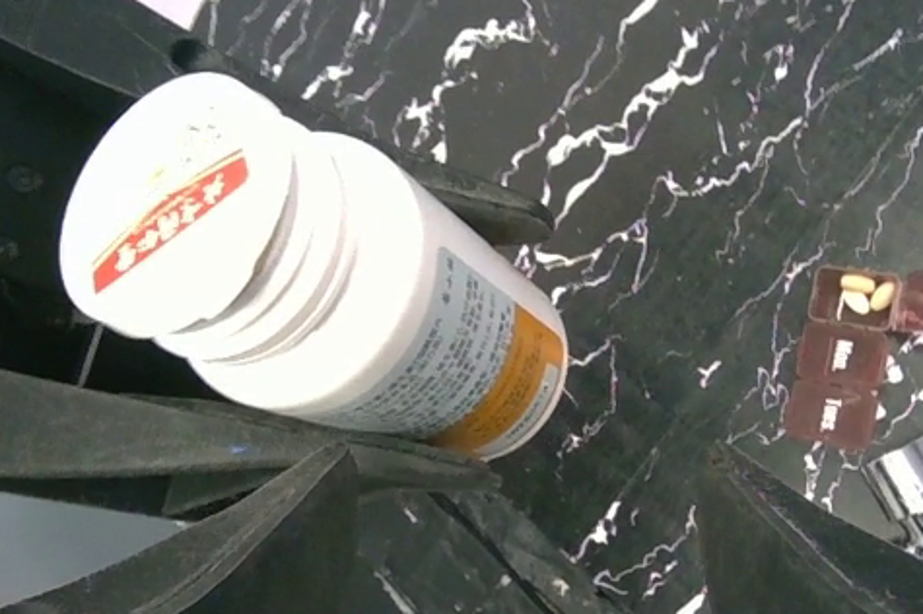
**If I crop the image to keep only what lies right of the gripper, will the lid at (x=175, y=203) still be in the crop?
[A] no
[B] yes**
[A] no

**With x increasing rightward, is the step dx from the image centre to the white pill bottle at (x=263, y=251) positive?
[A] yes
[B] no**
[B] no

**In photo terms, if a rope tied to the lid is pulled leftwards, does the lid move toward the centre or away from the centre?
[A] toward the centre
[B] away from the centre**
[B] away from the centre

